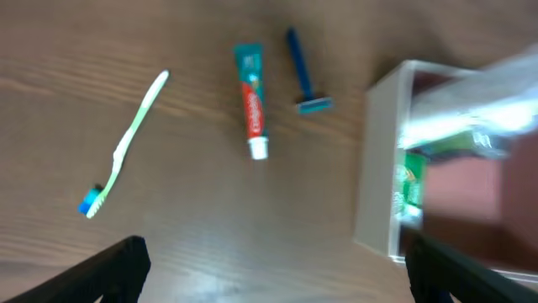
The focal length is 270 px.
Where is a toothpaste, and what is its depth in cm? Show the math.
Position in the image: (247, 51)
Edge pixels: (247, 45), (255, 159)
Span in the image = sqrt((255 - 247)^2 + (159 - 45)^2) = 114 px
Actual span: about 14.5 cm
Depth = focal length * actual span / span in the image = 270 * 14.5 / 114 = 34.3 cm
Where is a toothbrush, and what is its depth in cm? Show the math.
Position in the image: (96, 197)
Edge pixels: (85, 215), (168, 74)
Span in the image = sqrt((168 - 85)^2 + (215 - 74)^2) = 164 px
Actual span: about 18.8 cm
Depth = focal length * actual span / span in the image = 270 * 18.8 / 164 = 31.0 cm
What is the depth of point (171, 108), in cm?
33.2
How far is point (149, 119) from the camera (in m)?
0.328
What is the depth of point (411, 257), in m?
0.092
